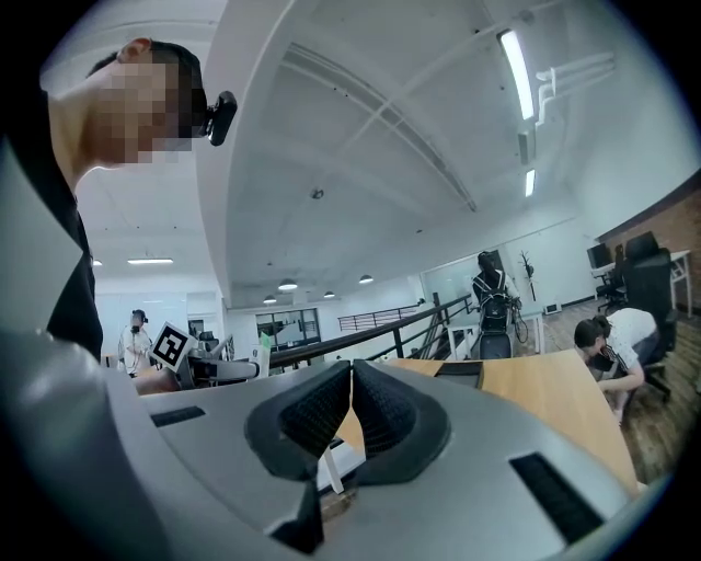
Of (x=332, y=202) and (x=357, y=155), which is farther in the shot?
(x=332, y=202)

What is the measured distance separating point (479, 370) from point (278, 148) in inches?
120.13

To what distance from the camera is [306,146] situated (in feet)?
6.419

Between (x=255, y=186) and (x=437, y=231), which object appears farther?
(x=437, y=231)

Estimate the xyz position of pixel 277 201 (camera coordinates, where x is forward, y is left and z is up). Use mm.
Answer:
(2898, 1430, 1535)

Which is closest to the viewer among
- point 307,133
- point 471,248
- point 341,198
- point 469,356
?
point 307,133

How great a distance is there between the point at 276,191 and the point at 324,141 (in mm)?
1255

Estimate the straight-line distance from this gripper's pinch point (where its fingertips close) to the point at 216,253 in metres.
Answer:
2.506

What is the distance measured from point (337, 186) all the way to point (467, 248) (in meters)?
4.489

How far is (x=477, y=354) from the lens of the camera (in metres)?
2.343

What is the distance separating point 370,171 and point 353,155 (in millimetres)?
519

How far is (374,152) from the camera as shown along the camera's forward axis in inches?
89.80

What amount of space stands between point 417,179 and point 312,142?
2.222 metres

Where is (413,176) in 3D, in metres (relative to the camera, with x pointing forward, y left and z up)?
(2.931, -1.266, 2.088)

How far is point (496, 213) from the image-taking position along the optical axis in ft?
12.421

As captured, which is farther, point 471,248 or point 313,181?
point 471,248

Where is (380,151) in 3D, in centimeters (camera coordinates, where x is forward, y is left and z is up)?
(227.3, -47.9, 207.6)

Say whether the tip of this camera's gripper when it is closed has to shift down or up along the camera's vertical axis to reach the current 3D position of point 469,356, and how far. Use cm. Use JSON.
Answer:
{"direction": "down", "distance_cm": 123.2}

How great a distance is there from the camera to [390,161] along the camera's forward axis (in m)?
2.504

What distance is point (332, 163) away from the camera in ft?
7.576

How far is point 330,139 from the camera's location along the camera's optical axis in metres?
1.933

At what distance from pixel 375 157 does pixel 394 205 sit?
5.261 ft

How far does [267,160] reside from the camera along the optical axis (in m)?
2.009

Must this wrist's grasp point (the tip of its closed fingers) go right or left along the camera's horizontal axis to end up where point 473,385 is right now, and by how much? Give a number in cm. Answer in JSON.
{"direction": "right", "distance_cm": 48.9}

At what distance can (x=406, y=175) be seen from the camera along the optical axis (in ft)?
9.476

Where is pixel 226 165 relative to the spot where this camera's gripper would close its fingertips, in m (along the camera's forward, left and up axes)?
(0.723, 0.837, 0.823)

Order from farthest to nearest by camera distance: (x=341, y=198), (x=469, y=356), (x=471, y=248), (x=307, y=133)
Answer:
(x=471, y=248)
(x=341, y=198)
(x=469, y=356)
(x=307, y=133)
